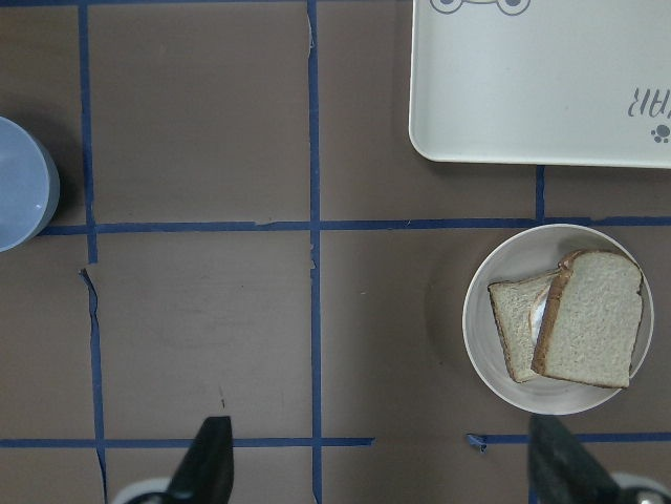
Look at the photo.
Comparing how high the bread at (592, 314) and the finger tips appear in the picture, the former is higher.
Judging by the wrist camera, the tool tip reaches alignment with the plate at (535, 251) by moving up.
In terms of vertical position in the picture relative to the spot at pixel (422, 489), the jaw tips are further up.
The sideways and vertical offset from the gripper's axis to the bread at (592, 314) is 0.23m to the right and 0.04m down.
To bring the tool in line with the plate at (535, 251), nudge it right.
